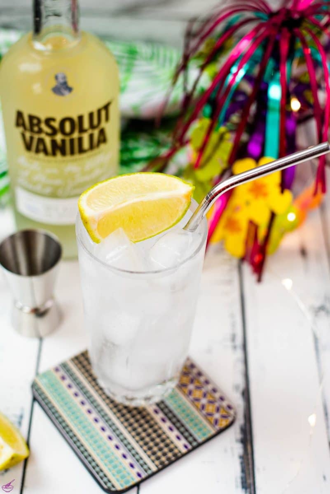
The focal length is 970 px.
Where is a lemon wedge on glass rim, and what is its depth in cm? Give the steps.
Location: (134, 205)
Opposite edges: (80, 214), (191, 194)
Span in the image = √((191 − 80)² + (214 − 194)²) = 113 px
Physical span ≈ 6.2 cm
Distance from the camera = focal length × physical span ÷ span in the image = 970 × 6.2 ÷ 113 = 53.2 cm
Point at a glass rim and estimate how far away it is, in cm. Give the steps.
Location: (148, 271)
Opposite edges: (87, 254), (200, 250)
Span in the image = √((200 − 87)² + (254 − 250)²) = 113 px
Physical span ≈ 6.0 cm
Distance from the camera = focal length × physical span ÷ span in the image = 970 × 6.0 ÷ 113 = 51.5 cm
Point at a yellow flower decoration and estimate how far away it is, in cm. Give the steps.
Location: (250, 206)
Opposite edges: (225, 248), (272, 159)
Span in the image = √((272 − 225)² + (248 − 159)²) = 101 px
Physical span ≈ 7.0 cm
Distance from the camera = focal length × physical span ÷ span in the image = 970 × 7.0 ÷ 101 = 67.2 cm
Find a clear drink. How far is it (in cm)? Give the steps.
Location: (139, 307)
Opposite edges: (129, 403), (191, 203)
Span in the image = √((191 − 129)² + (403 − 203)²) = 209 px
Physical span ≈ 11.7 cm
Distance from the camera = focal length × physical span ÷ span in the image = 970 × 11.7 ÷ 209 = 54.3 cm
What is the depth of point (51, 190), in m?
0.674
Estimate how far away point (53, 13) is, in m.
0.614
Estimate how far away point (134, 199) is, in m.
0.527
